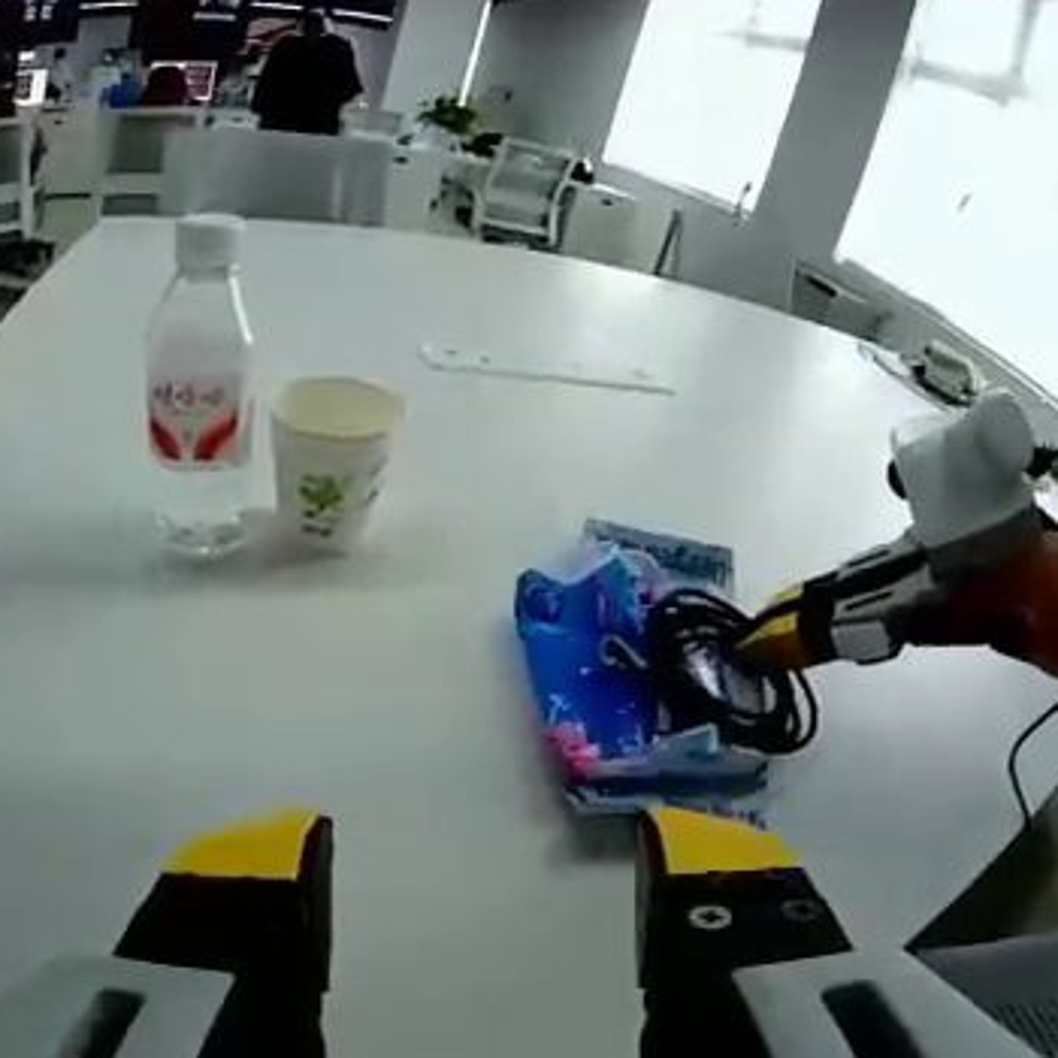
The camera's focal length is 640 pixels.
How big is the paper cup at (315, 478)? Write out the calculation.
Real size ≈ 9.2 cm
Edge pixels: (296, 537), (349, 379)
Apparent size = sqrt((349 - 296)^2 + (537 - 379)^2) = 167 px
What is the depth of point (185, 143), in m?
0.878
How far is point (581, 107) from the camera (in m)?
4.130
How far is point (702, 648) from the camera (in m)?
0.318
